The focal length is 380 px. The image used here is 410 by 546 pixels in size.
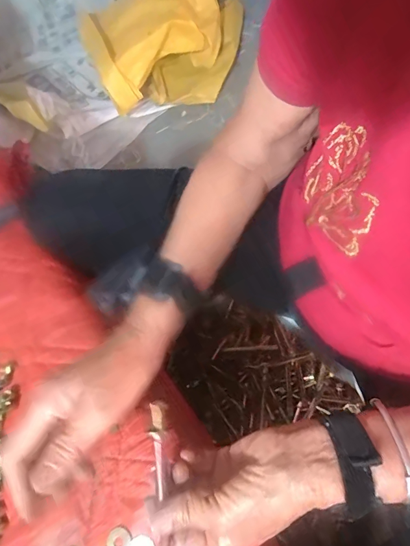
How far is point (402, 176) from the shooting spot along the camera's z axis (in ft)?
0.724

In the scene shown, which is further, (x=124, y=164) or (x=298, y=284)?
(x=124, y=164)

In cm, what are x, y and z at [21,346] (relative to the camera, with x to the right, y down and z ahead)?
(-19.7, 7.7, 42.7)

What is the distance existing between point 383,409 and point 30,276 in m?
0.384

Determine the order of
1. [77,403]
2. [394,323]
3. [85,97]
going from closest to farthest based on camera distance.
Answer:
[77,403]
[394,323]
[85,97]

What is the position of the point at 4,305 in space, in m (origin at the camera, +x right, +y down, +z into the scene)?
(-0.224, 0.035, 0.444)

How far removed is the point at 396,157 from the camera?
0.711 feet

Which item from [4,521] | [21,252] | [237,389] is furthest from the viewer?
[237,389]

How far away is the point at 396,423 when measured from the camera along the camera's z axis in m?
0.288

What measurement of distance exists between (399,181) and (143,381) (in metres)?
0.220

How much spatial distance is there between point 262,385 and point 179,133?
74.6 centimetres

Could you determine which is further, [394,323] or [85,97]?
[85,97]

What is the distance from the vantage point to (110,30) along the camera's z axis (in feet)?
3.173

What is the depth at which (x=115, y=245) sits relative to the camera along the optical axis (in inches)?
17.73

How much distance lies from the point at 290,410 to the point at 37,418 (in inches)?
17.66

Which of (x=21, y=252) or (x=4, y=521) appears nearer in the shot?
(x=4, y=521)

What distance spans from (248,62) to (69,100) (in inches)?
21.21

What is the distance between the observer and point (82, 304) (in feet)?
1.415

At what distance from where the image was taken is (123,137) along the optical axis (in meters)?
1.082

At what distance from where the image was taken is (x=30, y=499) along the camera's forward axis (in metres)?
0.259

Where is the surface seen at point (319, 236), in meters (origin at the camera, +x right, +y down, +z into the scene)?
(0.098, -0.032, 0.318)

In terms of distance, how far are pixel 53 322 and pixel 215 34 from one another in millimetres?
959

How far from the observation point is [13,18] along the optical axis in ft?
4.259
